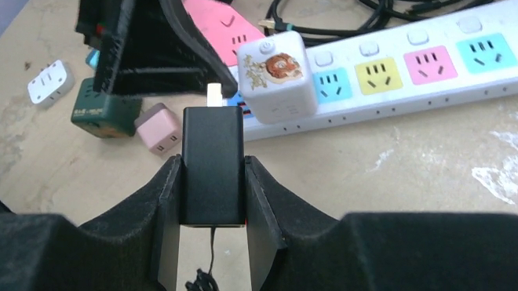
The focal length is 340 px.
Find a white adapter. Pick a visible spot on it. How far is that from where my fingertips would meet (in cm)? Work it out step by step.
Where the fingertips would meet: at (213, 168), depth ≈ 14.8 cm
White adapter: at (275, 82), depth ≈ 26.7 cm
Ahead = object depth - fingertip depth = 26.7 - 14.8 = 11.9 cm
Right of the fingertips ≈ 4.6 cm
Down from the fingertips ≈ -4.6 cm
Total distance = √(ahead² + right² + down²) = √(11.9² + 4.6² + (-4.6)²) = 13.6 cm
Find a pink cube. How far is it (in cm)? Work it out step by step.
Location: (157, 122)
Opposite edges: (146, 111), (173, 146)
Size in pixels = √((173 - 146)² + (146 - 111)²) = 44 px
True size ≈ 4.9 cm
Depth = focal length · true size / size in pixels = 340 · 4.9 / 44 = 37.9 cm
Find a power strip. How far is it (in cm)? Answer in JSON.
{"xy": [455, 59], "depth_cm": 28.3}
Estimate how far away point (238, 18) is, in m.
0.38
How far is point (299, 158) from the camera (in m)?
0.33
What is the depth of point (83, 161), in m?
0.42
